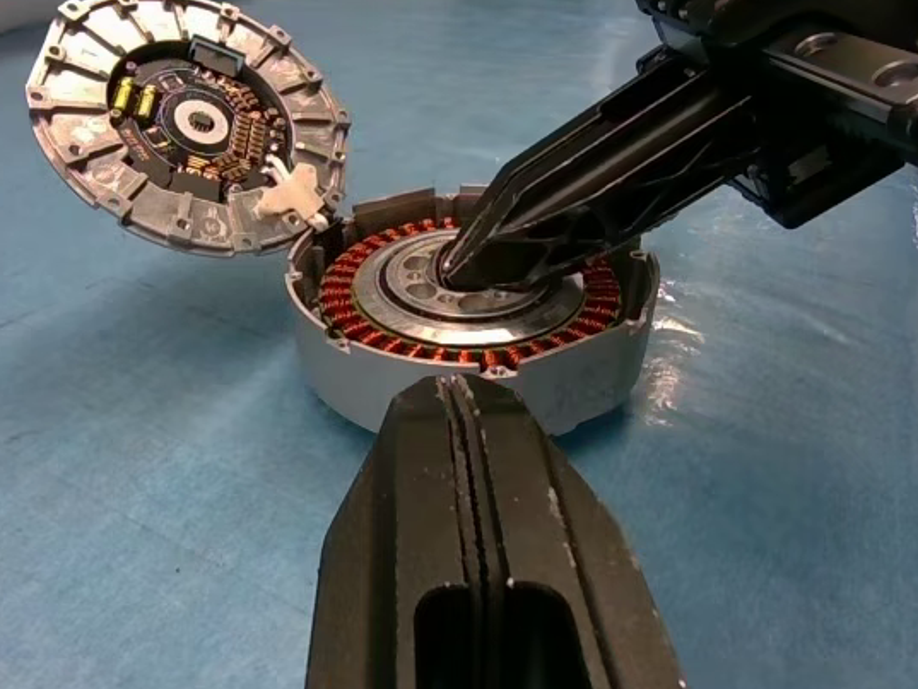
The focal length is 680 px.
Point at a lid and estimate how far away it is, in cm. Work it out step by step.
Pixel: (183, 115)
Edge pixels: (38, 60), (342, 185)
Span in pixels = √((342 − 38)² + (185 − 60)²) = 329 px
Actual span ≈ 8.8 cm
Distance = focal length × actual span ÷ span in pixels = 680 × 8.8 ÷ 329 = 18.2 cm
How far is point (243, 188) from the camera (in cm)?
19.4
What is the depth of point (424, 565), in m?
0.062
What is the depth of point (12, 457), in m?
0.167
